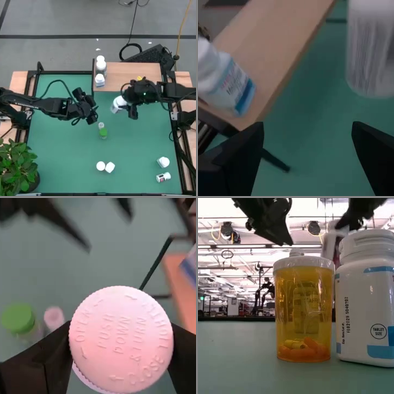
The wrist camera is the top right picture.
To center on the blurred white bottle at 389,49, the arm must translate right.
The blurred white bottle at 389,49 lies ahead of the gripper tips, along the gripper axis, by 2 inches.
